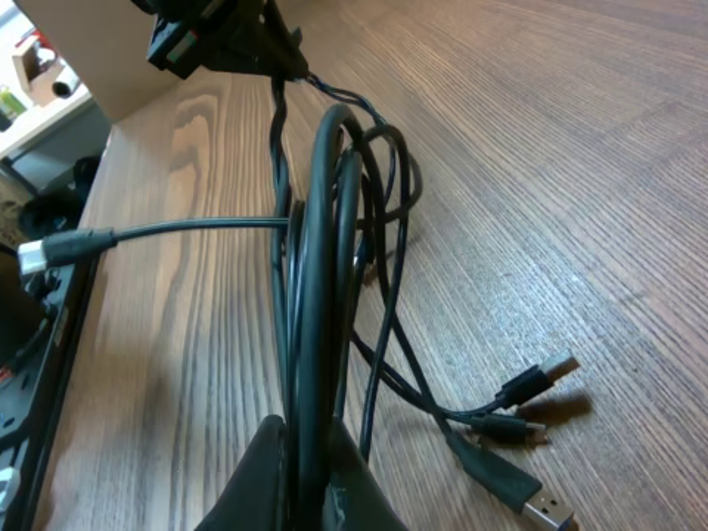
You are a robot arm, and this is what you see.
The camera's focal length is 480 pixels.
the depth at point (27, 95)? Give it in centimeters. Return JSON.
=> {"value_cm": 182.4}
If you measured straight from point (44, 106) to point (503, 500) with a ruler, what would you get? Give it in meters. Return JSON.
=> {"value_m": 2.254}
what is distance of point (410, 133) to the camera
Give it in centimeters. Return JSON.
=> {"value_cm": 37.8}
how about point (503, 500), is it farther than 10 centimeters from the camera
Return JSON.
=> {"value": true}
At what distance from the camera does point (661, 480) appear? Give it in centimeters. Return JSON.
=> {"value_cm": 17.4}
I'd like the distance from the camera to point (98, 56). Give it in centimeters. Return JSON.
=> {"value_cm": 73.0}
